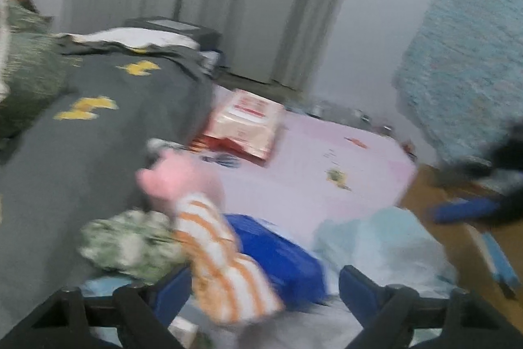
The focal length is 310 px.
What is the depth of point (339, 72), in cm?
202.3
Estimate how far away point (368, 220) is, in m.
0.325
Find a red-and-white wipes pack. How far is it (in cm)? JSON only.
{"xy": [245, 123], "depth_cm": 49.5}
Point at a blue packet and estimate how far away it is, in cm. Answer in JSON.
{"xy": [283, 259], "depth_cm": 24.5}
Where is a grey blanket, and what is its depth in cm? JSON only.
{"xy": [57, 173], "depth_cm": 24.3}
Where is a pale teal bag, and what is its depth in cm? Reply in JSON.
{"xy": [381, 247], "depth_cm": 29.1}
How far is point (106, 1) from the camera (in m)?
1.923
